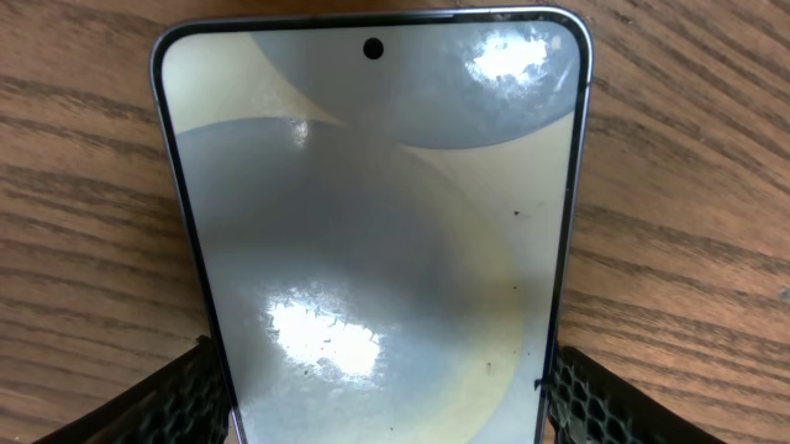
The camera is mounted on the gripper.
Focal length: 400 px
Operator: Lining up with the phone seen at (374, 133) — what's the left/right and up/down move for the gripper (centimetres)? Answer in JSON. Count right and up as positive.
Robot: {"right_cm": -0.3, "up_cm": 5.5}
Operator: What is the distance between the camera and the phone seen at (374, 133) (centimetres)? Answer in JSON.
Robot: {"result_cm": 7.0}
